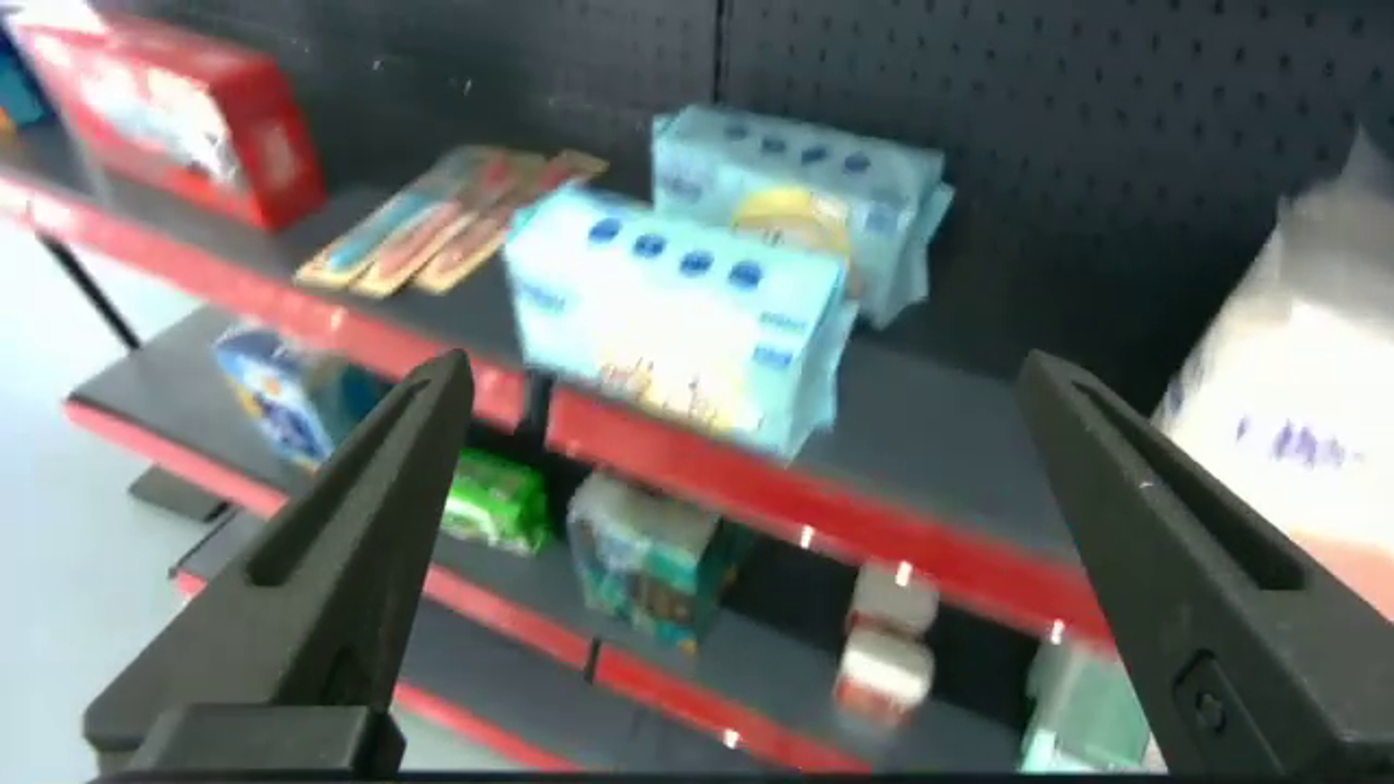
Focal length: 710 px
Side to side, the width of the blue tissue pack near (693,316) is about 11.9 cm.
Of the two, the teal box near (308,395) and the blue tissue pack near (693,316), the one nearest the camera is the blue tissue pack.
The overall length of the blue tissue pack near (693,316) works out to 20.8 cm.
